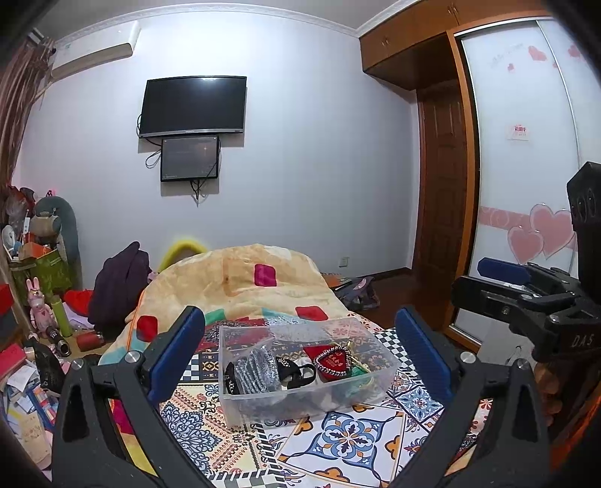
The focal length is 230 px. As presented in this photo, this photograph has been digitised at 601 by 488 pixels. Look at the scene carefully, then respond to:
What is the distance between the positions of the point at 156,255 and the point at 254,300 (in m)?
1.129

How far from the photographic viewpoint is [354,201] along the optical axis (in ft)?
6.279

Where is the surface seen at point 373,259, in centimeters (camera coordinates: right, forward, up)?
(69.5, 214.9, -16.5)

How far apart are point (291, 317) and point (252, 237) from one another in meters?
1.115

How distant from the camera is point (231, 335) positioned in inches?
14.42

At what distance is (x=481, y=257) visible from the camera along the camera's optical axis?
1.020 metres

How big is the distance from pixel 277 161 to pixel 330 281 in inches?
37.49

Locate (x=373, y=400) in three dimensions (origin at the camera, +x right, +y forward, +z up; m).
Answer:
(0.114, 0.289, -0.250)

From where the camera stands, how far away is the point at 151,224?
4.401ft

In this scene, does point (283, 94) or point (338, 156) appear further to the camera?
point (338, 156)

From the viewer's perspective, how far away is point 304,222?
70.22 inches

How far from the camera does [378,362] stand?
1.073 feet

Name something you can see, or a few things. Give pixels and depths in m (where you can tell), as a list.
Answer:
- grey mesh pouch (252, 370)
- TV (194, 107): 1.203 m
- red pouch (332, 362): 0.300 m
- folded yellow quilt (244, 282): 0.794 m
- clear plastic box (379, 370)

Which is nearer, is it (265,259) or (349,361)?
(349,361)

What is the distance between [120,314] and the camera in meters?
0.599

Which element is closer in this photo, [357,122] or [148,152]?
[148,152]

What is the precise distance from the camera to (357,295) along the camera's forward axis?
1.564 meters

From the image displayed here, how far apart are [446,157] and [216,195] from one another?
198.4 cm
